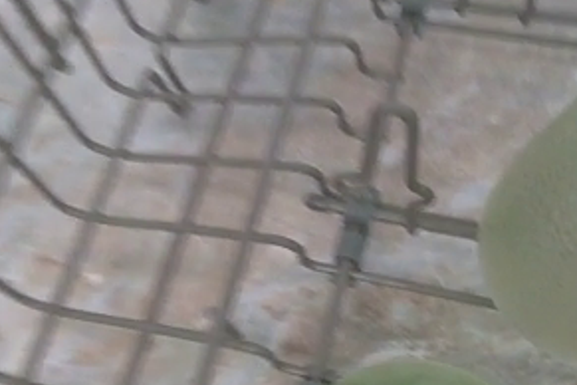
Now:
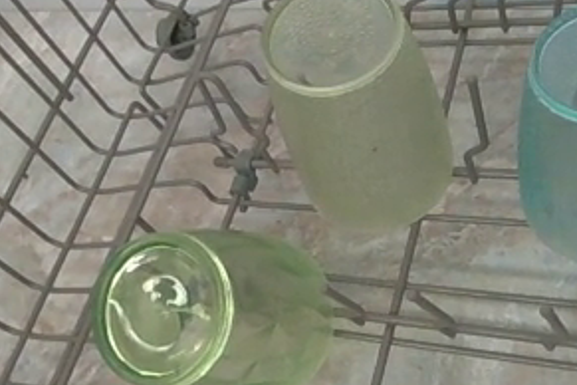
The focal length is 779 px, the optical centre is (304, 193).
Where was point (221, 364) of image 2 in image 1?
out of view
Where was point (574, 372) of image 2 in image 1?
out of view
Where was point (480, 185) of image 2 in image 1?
out of view
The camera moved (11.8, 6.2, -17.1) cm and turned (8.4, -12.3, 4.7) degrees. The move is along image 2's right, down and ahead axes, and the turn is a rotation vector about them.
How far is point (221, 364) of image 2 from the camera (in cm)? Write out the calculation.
Same point in image 1: out of view, so can't triangulate
Estimated depth ≈ 30.0 cm
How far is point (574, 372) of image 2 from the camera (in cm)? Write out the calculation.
Same point in image 1: out of view, so can't triangulate
Estimated depth ≈ 35.7 cm
